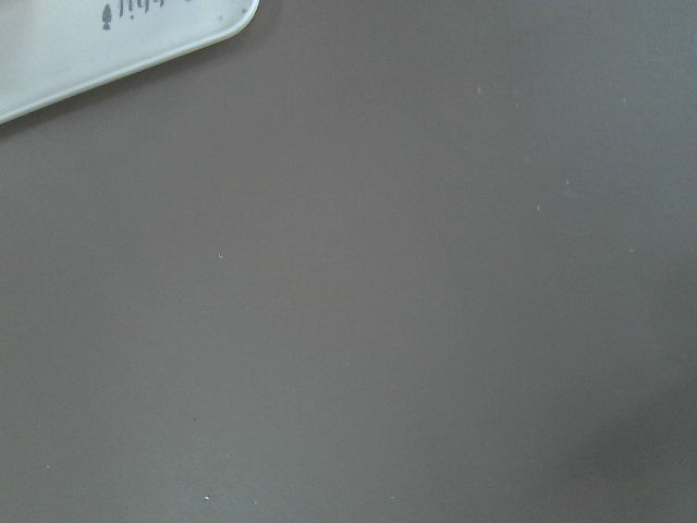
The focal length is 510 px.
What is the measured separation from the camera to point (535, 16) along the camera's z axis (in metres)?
0.327

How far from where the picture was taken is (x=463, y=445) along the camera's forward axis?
0.357m

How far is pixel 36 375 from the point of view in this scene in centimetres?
37.6

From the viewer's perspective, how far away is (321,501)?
369 millimetres

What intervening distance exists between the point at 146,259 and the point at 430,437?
23.8 centimetres

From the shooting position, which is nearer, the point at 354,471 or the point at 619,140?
the point at 619,140

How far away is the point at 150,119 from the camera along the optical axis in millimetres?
351

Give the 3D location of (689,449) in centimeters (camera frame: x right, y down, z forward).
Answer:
(23.4, 12.7, 34.6)

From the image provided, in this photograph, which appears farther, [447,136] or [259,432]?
[259,432]

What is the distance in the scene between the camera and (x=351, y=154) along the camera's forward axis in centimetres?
34.4

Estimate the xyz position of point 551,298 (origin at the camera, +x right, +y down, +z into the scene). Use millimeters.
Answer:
(137, 23, 343)

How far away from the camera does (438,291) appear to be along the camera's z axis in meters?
0.348

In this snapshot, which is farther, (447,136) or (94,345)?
(94,345)

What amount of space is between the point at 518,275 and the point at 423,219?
0.075 metres

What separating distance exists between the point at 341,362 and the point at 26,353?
234mm

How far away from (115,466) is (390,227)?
0.271 meters

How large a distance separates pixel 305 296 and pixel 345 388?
71 millimetres

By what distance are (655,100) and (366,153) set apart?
189mm

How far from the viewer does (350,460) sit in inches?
14.34

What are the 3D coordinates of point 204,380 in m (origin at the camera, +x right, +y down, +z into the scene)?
(-0.105, 0.084, 0.366)

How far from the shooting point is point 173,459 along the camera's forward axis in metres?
0.374
